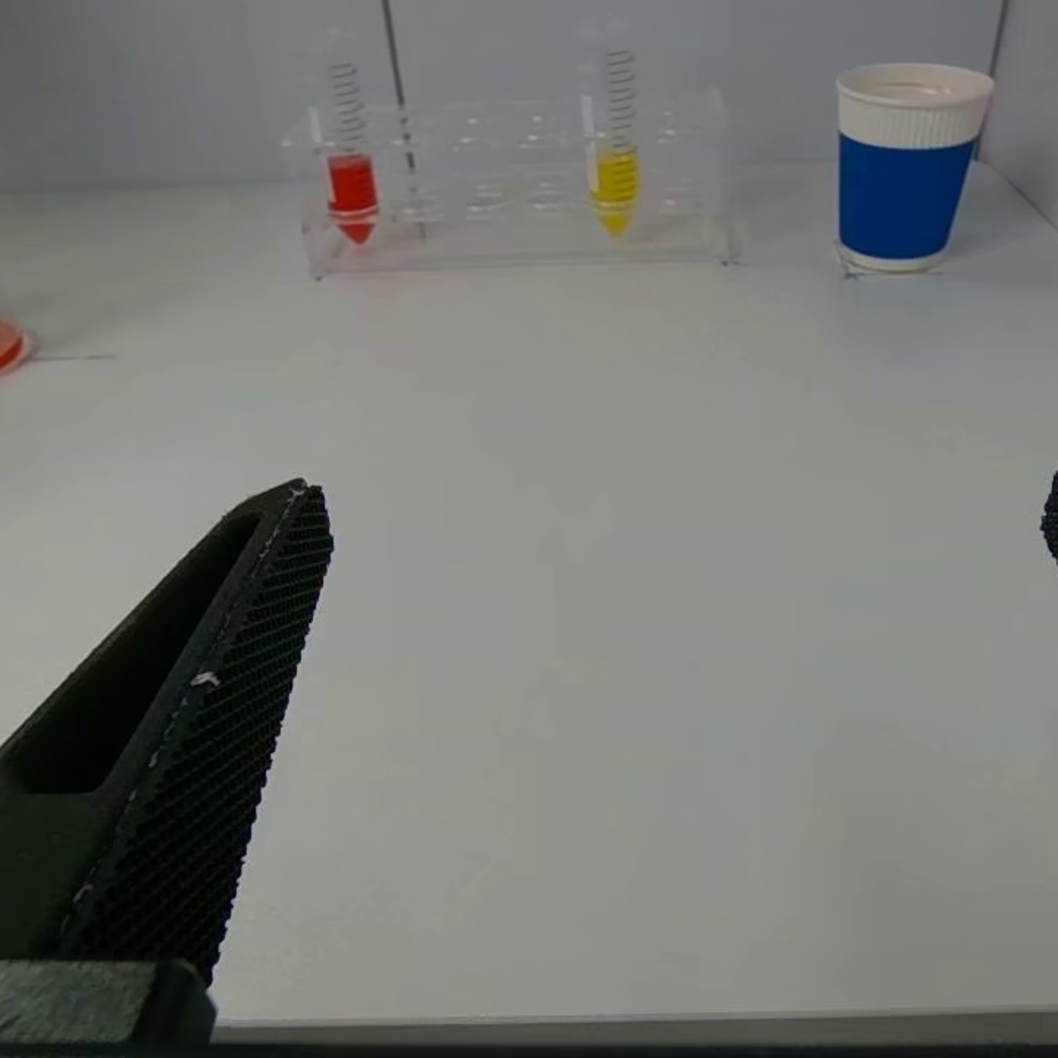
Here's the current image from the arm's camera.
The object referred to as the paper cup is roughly 4.3 inches long.
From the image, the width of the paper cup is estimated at 2.5 inches.
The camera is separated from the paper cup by 18.0 inches.
